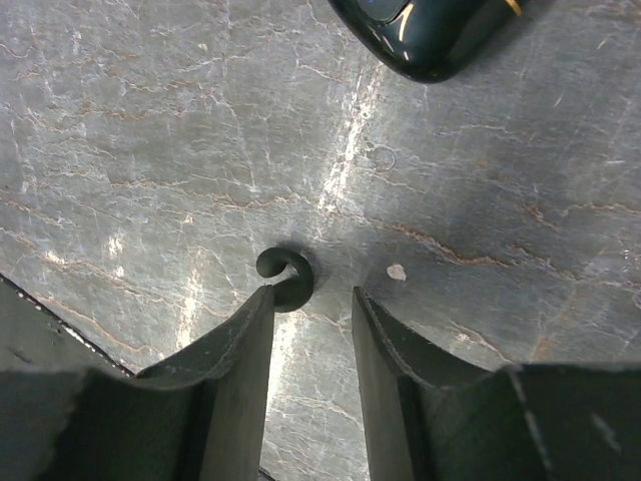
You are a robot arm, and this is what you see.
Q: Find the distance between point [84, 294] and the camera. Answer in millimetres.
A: 240 millimetres.
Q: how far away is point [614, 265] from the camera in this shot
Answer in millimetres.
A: 112 millimetres.
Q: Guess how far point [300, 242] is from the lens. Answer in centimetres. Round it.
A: 16 centimetres.
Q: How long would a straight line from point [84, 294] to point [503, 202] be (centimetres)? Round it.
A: 24 centimetres.
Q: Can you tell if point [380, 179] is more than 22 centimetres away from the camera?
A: No.
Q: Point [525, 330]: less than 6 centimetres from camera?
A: No.
